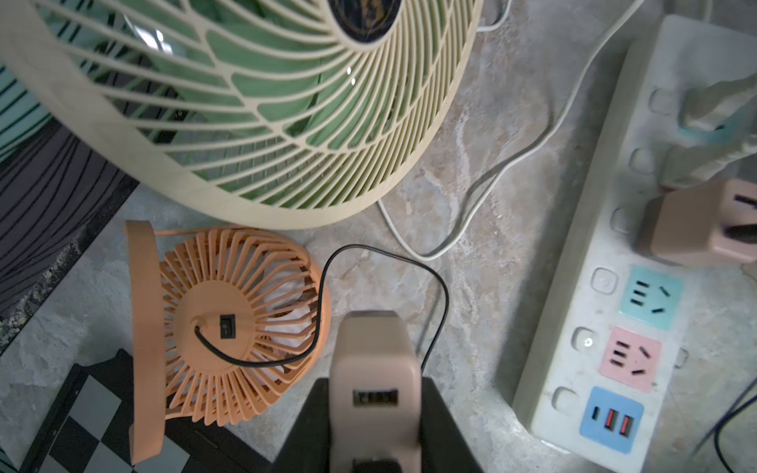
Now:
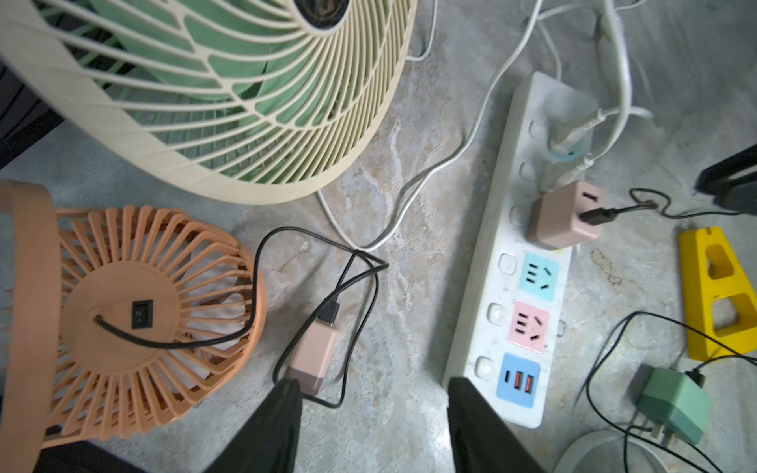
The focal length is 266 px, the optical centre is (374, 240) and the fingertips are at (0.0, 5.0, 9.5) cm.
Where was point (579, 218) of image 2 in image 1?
[726, 234]
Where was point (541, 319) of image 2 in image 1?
[649, 350]
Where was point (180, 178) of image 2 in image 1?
[245, 218]
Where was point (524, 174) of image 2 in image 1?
[638, 164]
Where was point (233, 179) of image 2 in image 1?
[293, 209]
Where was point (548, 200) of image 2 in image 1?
[673, 202]
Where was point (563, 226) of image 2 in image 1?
[696, 241]
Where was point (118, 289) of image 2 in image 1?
[209, 304]
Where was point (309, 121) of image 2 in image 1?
[362, 140]
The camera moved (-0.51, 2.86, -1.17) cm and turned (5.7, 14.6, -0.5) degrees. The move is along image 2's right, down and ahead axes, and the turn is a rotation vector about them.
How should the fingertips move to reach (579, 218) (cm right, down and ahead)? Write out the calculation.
In image 1: (726, 234)
Lens distortion: small
Corrected for the turn = (726, 234) rotated by (-5.7, -14.6, 0.5) degrees = (585, 261)
Parallax in y = 261 - 218 = 43 px
Pixels from centre = 261 - 240 = 21 px
Depth = (focal length * move down - pixels from centre * move ahead) / parallax = (266 * 2.86 - 21 * (-1.17)) / 43 = (760.76 - (-24.57)) / 43 = 785.33 / 43 = 18.3 cm
Right of the camera = (x - centre x) * depth / focal length = (579 - 374) * 18.3 / 266 = 14.1 cm
Down from the camera = (y - centre y) * depth / focal length = (218 - 240) * 18.3 / 266 = -1.5 cm
Offset = (right, down, depth) - fingertips = (14.1, -1.5, 18.3) - (0.0, 5.0, 9.5) = (14.1, -6.5, 8.8) cm
Between the fingers? no
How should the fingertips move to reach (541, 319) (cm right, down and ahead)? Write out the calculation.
In image 1: (649, 350)
Lens distortion: small
Corrected for the turn = (649, 350) rotated by (-5.7, -14.6, 0.5) degrees = (543, 359)
Parallax in y = 359 - 319 = 40 px
Pixels from centre = 359 - 240 = 119 px
Depth = (focal length * move down - pixels from centre * move ahead) / parallax = (266 * 2.86 - 119 * (-1.17)) / 40 = (760.76 - (-139.23)) / 40 = 899.99 / 40 = 22.5 cm
Right of the camera ≈ 14.2 cm
Down from the camera ≈ 6.3 cm
Offset = (right, down, depth) - fingertips = (14.2, 6.3, 22.5) - (0.0, 5.0, 9.5) = (14.2, 1.3, 13.0) cm
Between the fingers? no
